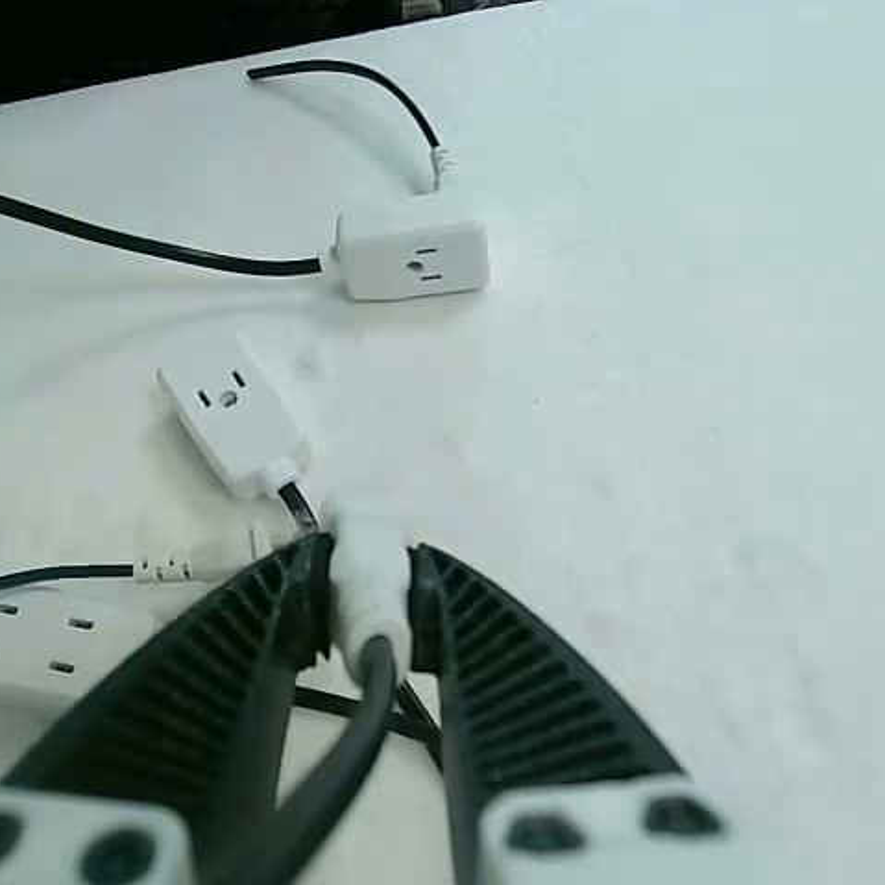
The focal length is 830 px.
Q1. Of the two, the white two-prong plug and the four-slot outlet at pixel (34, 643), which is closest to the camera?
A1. white two-prong plug

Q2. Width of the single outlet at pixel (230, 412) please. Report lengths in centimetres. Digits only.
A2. 2.9

